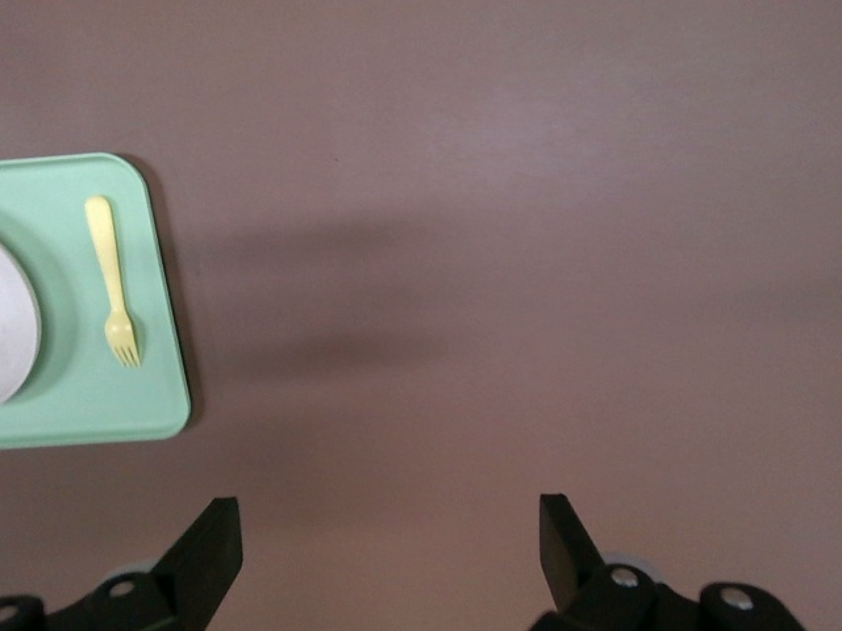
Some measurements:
From the camera, how far is the fork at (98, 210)? Round it. Spell it out.
=> Forty-four centimetres
How far left or right of the fingertips is the fork? Round it. Spell it out.
=> Twenty-seven centimetres to the left
